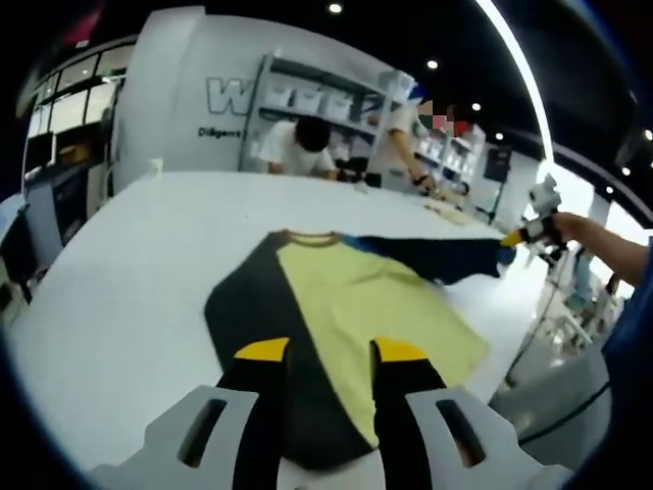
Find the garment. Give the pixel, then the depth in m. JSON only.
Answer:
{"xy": [347, 306], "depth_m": 0.320}

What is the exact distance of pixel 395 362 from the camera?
0.083m

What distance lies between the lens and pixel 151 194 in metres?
0.523

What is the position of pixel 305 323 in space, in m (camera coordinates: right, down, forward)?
(-0.034, 0.101, 0.272)

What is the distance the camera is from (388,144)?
61.16 inches

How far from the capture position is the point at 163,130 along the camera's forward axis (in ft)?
5.270

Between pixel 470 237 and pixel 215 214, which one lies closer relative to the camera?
pixel 215 214

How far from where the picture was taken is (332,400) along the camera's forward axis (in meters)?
0.181

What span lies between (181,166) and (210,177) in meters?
1.881

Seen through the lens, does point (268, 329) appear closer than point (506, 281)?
Yes

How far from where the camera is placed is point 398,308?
0.342 metres

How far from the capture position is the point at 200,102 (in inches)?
70.41

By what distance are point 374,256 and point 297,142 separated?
1001 millimetres

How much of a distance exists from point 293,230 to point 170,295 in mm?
333

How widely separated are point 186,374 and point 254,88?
9.552ft

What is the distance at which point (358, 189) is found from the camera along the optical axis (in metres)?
1.205

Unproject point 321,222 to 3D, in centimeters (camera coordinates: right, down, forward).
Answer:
(-2.8, -7.0, 62.2)

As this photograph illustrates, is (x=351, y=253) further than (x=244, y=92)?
No
